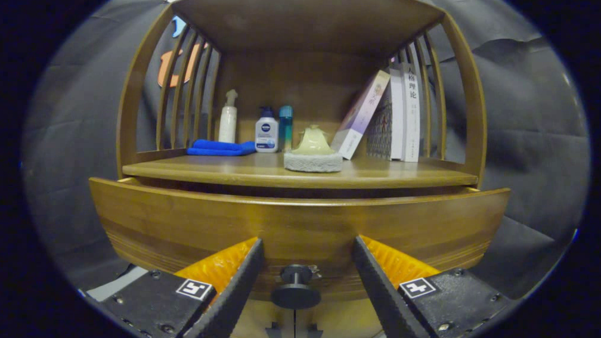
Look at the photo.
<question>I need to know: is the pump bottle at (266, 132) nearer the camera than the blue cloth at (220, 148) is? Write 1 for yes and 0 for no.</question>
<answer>0</answer>
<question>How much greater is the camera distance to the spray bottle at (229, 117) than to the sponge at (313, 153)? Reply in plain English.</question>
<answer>Relative to the sponge at (313, 153), the spray bottle at (229, 117) is further back by 25.1 cm.</answer>
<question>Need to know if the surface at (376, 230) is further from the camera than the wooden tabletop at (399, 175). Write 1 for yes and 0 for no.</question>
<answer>0</answer>
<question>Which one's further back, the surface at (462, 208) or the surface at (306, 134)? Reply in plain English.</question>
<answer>Looking at the surface at (462, 208) and the surface at (306, 134), the one further back is the surface at (306, 134).</answer>
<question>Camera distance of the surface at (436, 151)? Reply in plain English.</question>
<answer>Along the camera's viewing axis, the surface at (436, 151) is 30.4 cm out.</answer>
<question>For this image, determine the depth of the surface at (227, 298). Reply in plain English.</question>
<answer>The camera's distance to the surface at (227, 298) comes out to 6.4 cm.</answer>
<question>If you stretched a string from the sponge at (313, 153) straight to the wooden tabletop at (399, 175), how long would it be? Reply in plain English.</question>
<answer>The actual distance between the sponge at (313, 153) and the wooden tabletop at (399, 175) is close to 10.7 cm.</answer>
